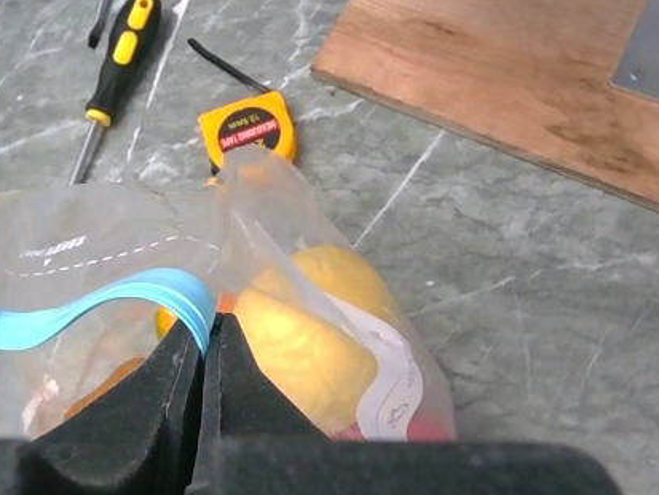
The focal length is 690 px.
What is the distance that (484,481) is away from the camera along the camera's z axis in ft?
0.11

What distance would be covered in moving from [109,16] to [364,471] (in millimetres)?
528

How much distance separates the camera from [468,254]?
16.45 inches

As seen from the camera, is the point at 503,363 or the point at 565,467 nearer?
the point at 565,467

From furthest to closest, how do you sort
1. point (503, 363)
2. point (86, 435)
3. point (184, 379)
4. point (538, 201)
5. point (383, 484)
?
point (538, 201) → point (503, 363) → point (184, 379) → point (86, 435) → point (383, 484)

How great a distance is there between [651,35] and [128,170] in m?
0.34

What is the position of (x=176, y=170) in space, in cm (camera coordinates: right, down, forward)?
(-10.2, -5.1, 45.0)

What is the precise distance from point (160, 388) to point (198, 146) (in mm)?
375

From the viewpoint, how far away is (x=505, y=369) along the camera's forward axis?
1.293 ft

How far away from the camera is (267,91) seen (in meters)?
0.46

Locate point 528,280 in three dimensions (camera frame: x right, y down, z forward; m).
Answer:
(0.110, 0.018, 0.410)

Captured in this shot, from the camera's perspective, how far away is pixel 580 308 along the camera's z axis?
0.40m

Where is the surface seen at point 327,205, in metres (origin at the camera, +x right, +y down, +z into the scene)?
(-0.003, -0.026, 0.435)

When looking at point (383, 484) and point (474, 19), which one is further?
point (474, 19)

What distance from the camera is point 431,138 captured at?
0.45 metres

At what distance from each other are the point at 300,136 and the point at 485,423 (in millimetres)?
206

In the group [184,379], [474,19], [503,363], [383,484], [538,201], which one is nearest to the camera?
[383,484]

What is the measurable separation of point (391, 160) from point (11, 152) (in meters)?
0.26

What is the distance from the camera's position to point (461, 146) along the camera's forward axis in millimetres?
442

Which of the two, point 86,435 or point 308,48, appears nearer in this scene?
point 86,435

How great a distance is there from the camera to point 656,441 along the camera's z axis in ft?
1.24

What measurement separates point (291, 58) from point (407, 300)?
18.6 centimetres

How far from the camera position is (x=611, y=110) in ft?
1.41
